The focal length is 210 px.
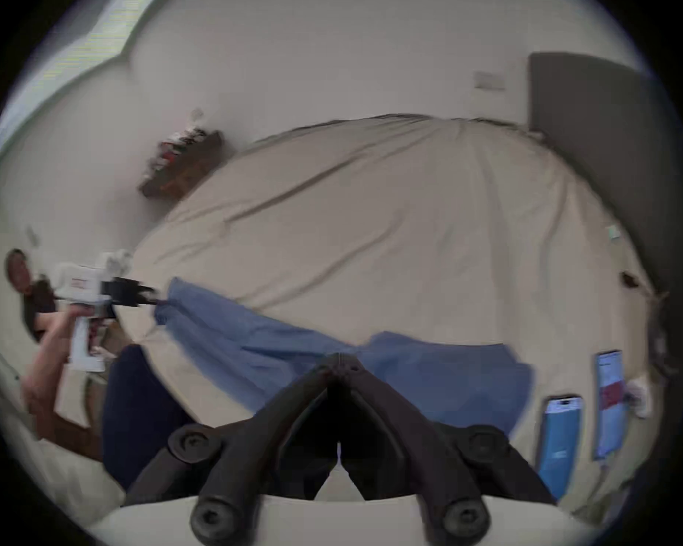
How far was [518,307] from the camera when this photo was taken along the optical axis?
0.236 metres

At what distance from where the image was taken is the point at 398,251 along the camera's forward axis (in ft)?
1.169

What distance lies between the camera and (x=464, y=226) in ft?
1.161

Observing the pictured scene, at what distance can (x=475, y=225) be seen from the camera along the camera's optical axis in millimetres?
348

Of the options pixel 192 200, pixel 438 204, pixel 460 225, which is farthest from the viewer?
pixel 192 200

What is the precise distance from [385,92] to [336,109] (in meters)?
0.330

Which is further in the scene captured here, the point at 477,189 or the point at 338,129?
the point at 338,129

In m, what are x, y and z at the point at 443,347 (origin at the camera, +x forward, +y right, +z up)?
(0.241, 0.132, -0.096)

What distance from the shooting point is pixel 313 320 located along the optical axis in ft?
1.029

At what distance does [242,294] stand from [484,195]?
0.576 metres

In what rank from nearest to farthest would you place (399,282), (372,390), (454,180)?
(372,390) < (399,282) < (454,180)

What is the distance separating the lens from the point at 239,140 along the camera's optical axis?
4.512 feet

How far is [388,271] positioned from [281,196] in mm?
431

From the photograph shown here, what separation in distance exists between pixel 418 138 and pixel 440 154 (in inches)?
7.43

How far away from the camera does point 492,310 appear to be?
0.813ft

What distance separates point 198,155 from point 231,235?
4.368 feet

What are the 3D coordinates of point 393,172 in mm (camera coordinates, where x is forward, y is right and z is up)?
(534, 145, 280)

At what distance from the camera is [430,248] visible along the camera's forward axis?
0.342m

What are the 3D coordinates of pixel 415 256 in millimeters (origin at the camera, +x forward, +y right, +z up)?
(341, 125, 28)

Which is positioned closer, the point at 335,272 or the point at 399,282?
the point at 399,282

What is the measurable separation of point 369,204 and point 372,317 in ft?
0.911

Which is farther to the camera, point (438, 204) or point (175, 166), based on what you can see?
point (175, 166)

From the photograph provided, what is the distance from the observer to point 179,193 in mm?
1246
